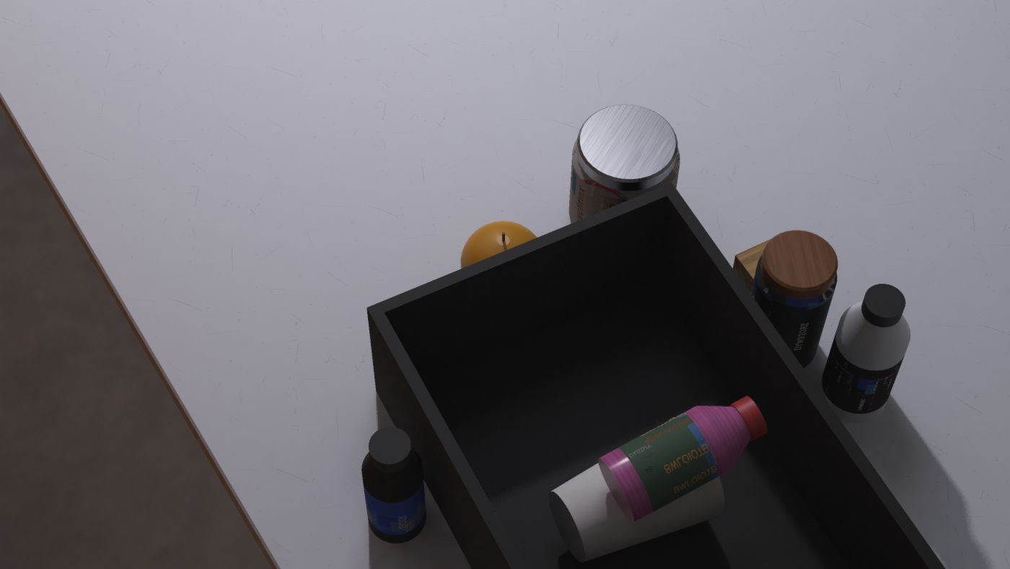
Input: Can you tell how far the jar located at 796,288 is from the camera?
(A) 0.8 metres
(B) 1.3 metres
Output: B
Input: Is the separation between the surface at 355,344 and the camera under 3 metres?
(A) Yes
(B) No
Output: A
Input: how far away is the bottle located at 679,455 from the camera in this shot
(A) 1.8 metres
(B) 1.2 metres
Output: B
